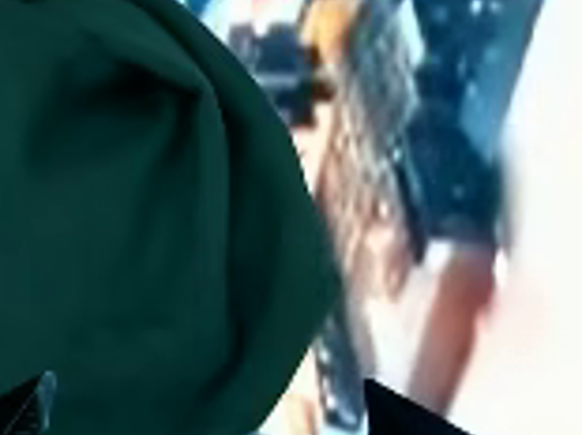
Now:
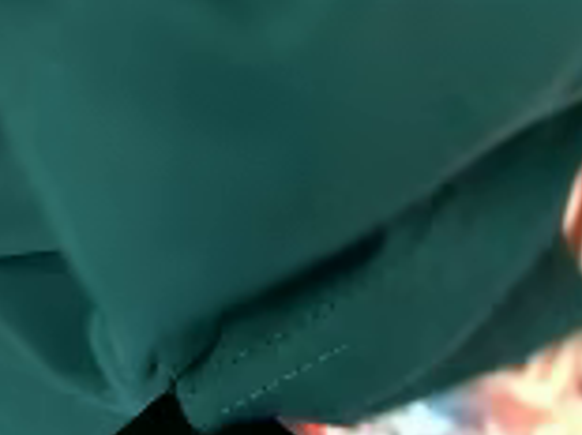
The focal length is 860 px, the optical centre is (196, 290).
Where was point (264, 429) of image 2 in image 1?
on the gripper
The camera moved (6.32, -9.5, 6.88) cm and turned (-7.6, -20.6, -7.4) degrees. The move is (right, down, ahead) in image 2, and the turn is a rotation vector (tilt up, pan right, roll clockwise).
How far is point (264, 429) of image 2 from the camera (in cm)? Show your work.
Same point in image 1: it moves with the camera, so can't triangulate
Depth by eye: about 16.7 cm
